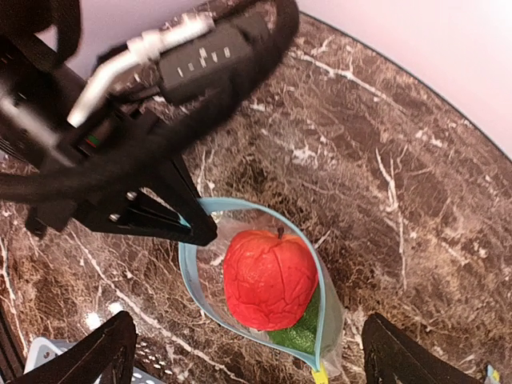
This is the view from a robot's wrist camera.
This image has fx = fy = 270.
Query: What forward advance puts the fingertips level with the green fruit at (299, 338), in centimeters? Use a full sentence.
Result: To be level with the green fruit at (299, 338), the gripper must still advance 4.4 centimetres.
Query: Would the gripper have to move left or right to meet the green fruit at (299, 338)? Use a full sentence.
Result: For alignment with the green fruit at (299, 338), the direction of travel is right.
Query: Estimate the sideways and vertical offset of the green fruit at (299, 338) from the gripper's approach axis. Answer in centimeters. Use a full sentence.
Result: To line the gripper up with the green fruit at (299, 338) in its own frame, it should move 3.4 centimetres right and 7.1 centimetres down.
